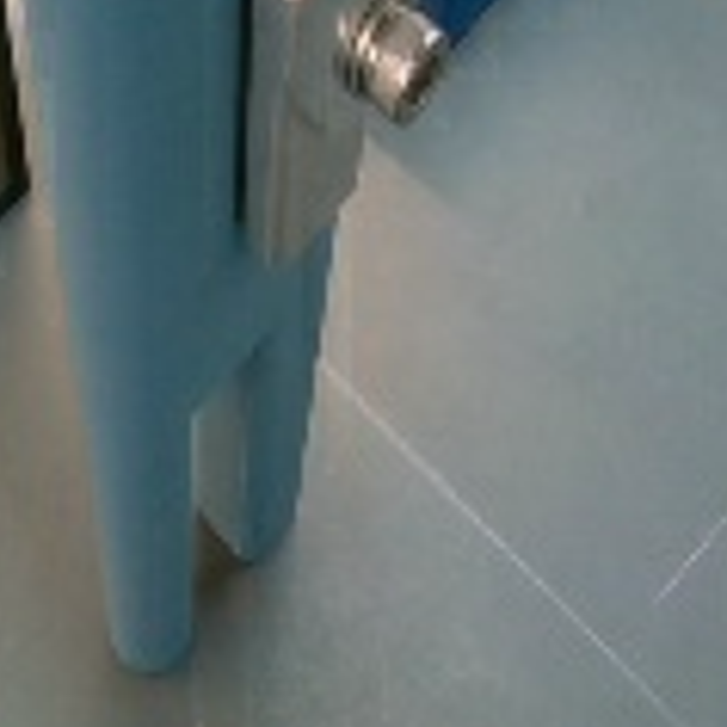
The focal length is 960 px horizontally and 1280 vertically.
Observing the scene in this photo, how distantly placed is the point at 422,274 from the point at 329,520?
0.065 meters

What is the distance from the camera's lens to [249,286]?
16.1 cm

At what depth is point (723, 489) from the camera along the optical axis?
263mm

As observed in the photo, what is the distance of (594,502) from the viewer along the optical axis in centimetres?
25.5

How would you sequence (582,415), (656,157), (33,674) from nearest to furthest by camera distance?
(33,674) < (582,415) < (656,157)

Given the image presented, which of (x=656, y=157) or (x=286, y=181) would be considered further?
(x=656, y=157)

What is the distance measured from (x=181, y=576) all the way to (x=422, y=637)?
63 mm

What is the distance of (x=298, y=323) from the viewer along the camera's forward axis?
0.188 m

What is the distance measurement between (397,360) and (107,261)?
0.456 ft

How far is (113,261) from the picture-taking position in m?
0.132

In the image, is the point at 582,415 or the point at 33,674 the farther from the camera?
the point at 582,415

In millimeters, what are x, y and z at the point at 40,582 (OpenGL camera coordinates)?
(-77, -39, -220)

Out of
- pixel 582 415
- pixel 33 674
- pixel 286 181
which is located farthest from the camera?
pixel 582 415

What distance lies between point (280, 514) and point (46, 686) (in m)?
0.061

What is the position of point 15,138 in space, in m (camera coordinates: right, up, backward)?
(-0.096, 0.047, -0.253)

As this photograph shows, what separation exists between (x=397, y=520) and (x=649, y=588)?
0.200ft

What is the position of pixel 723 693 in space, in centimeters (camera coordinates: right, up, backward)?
(8.1, -5.7, -24.0)

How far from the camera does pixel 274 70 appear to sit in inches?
4.85

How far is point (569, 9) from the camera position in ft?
1.090

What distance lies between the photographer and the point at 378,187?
287mm

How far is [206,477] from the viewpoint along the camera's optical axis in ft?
0.724

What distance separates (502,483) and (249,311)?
0.349 ft
